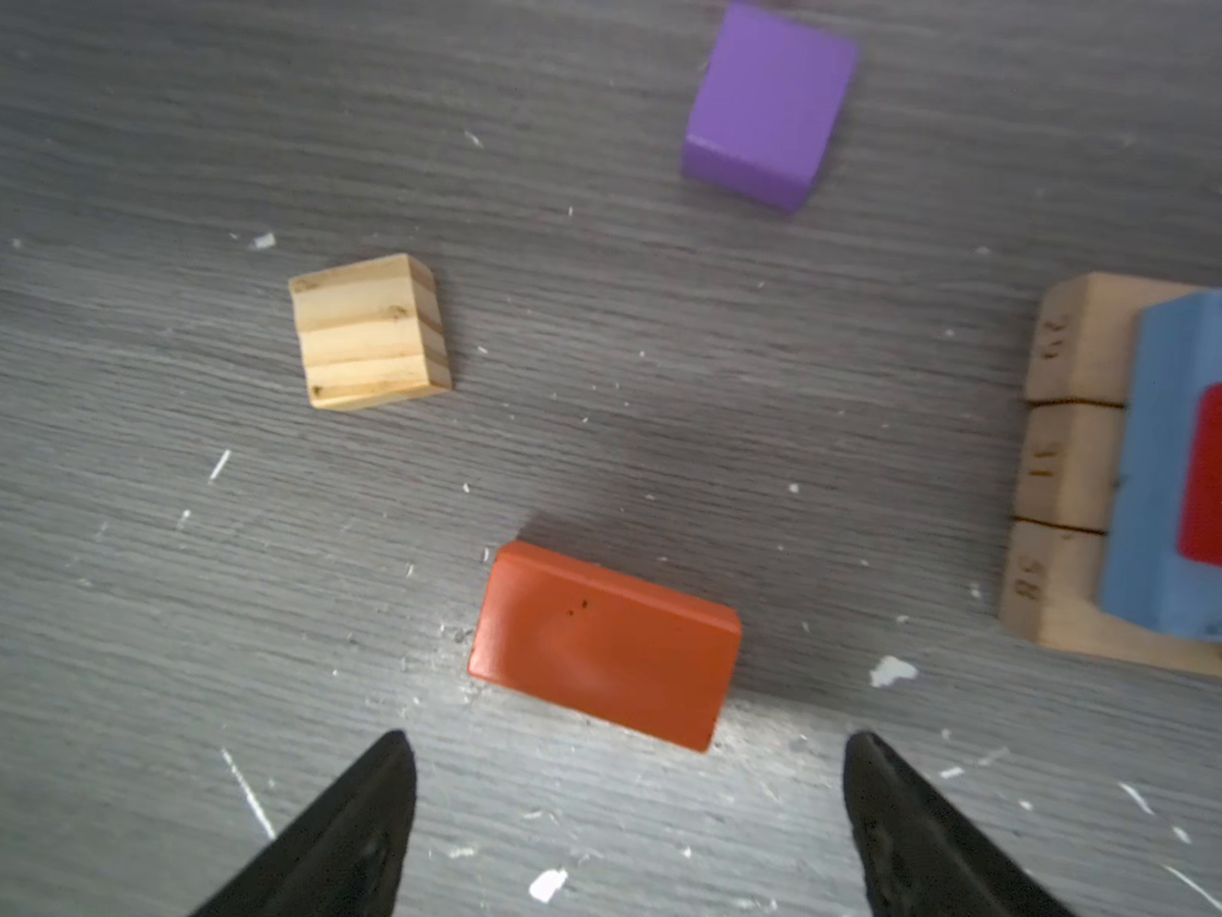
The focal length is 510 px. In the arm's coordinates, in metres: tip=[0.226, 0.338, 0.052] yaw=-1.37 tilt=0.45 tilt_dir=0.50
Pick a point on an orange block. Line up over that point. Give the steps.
Orange block: at (605, 643)
Spot straight below the gripper: (641, 689)
Error right in the image ~ -0.009 m
Error up in the image ~ 0.010 m
Image right, in the arm's axes = (cos(yaw), sin(yaw)) = (cos(-1.37), sin(-1.37)) = (0.199, -0.980)
Image up, in the arm's axes = (-sin(yaw), cos(yaw)) = (0.980, 0.199)
Move = error right * image right + error up * image up = -0.009 * (0.199, -0.980) + 0.010 * (0.980, 0.199) = (0.008, 0.011) m
Target = tip + move = (0.226, 0.338) + (0.008, 0.011) = (0.234, 0.349) m
Distance to move = sqrt(0.008**2 + 0.011**2) = 0.014 m
Lined up before the move (within 0.02 m)? 0.014 < 0.02, so yes
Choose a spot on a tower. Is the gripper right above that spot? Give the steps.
Tower: at (1158, 517)
Spot straight below the gripper: (641, 689)
Error right in the image ~ 0.100 m
Error up in the image ~ 0.040 m
Image right, in the arm's axes = (cos(yaw), sin(yaw)) = (cos(-1.37), sin(-1.37)) = (0.199, -0.980)
Image up, in the arm's axes = (-sin(yaw), cos(yaw)) = (0.980, 0.199)
Move = error right * image right + error up * image up = 0.100 * (0.199, -0.980) + 0.040 * (0.980, 0.199) = (0.059, -0.090) m
Target = tip + move = (0.226, 0.338) + (0.059, -0.090) = (0.285, 0.248) m
Distance to move = sqrt(0.059**2 + (-0.090)**2) = 0.108 m
Lined up (within 0.02 m)? 0.108 >= 0.02, so no
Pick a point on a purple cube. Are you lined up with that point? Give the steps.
Purple cube: at (769, 108)
Spot straight below the gripper: (641, 689)
Error right in the image ~ 0.027 m
Error up in the image ~ 0.120 m
Image right, in the arm's axes = (cos(yaw), sin(yaw)) = (cos(-1.37), sin(-1.37)) = (0.199, -0.980)
Image up, in the arm's axes = (-sin(yaw), cos(yaw)) = (0.980, 0.199)
Move = error right * image right + error up * image up = 0.027 * (0.199, -0.980) + 0.120 * (0.980, 0.199) = (0.123, -0.003) m
Target = tip + move = (0.226, 0.338) + (0.123, -0.003) = (0.349, 0.335) m
Distance to move = sqrt(0.123**2 + (-0.003)**2) = 0.123 m
Lined up (within 0.02 m)? 0.123 >= 0.02, so no
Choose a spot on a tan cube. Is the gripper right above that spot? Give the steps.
Tan cube: at (372, 330)
Spot straight below the gripper: (641, 689)
Error right in the image ~ -0.063 m
Error up in the image ~ 0.078 m
Image right, in the arm's axes = (cos(yaw), sin(yaw)) = (cos(-1.37), sin(-1.37)) = (0.199, -0.980)
Image up, in the arm's axes = (-sin(yaw), cos(yaw)) = (0.980, 0.199)
Move = error right * image right + error up * image up = -0.063 * (0.199, -0.980) + 0.078 * (0.980, 0.199) = (0.064, 0.077) m
Target = tip + move = (0.226, 0.338) + (0.064, 0.077) = (0.290, 0.415) m
Distance to move = sqrt(0.064**2 + 0.077**2) = 0.100 m
Lined up (within 0.02 m)? 0.100 >= 0.02, so no
